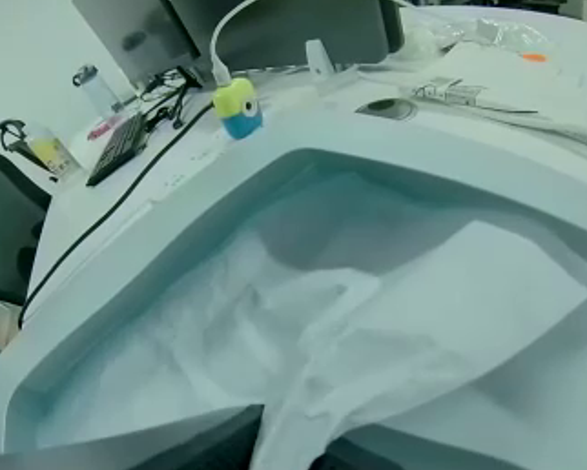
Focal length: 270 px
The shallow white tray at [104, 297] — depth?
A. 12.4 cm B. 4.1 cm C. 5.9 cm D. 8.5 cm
A
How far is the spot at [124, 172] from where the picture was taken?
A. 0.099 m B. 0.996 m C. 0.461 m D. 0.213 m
C
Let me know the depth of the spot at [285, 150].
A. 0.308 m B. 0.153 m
B
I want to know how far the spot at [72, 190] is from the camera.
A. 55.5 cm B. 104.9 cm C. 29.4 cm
A
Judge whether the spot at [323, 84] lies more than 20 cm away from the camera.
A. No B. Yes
B
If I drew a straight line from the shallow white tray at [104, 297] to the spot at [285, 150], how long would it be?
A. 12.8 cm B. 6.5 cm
A
